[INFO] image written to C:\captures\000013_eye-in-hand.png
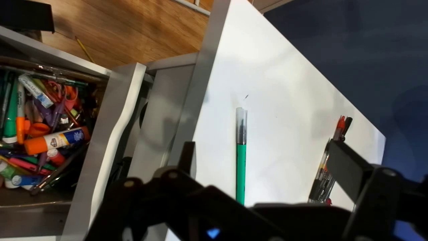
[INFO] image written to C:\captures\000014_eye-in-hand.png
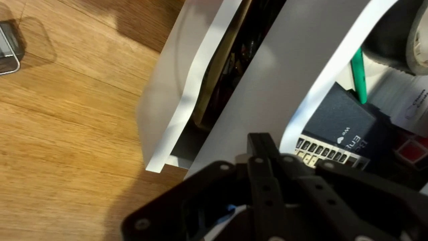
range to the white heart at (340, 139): 10.6 in
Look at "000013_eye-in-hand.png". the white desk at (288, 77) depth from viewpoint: 14.4 in
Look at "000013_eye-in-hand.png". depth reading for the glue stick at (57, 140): 16.9 in
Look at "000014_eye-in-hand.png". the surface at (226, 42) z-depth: 10.0 in
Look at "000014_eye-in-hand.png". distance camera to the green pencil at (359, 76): 10.4 in
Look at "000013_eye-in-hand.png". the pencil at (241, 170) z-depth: 11.9 in
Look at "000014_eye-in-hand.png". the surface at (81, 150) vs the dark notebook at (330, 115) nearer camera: The dark notebook at (330, 115)
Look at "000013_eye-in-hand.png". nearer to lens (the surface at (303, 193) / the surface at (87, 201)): The surface at (87, 201)
